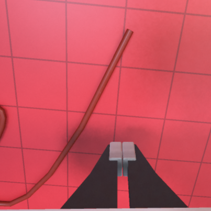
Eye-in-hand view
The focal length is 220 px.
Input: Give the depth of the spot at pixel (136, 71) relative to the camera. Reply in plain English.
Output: Maybe 0.153 meters.
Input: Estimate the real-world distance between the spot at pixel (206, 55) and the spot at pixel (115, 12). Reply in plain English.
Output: Estimated: 0.066 meters.
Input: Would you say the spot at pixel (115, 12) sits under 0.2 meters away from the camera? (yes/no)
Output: Yes
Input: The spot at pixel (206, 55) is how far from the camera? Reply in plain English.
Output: Estimated at 0.145 meters.
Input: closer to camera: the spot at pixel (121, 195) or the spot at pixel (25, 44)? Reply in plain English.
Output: That's the spot at pixel (25, 44).
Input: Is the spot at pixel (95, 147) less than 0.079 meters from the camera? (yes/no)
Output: No
